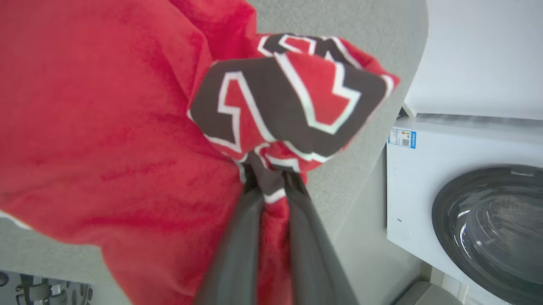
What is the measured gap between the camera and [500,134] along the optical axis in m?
0.516

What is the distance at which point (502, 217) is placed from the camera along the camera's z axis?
1.835ft

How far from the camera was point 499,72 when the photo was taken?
0.499 m

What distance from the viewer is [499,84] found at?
51.8cm

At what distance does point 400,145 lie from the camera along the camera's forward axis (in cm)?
73.3

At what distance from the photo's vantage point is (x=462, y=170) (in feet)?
1.941

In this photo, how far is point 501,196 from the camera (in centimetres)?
51.4
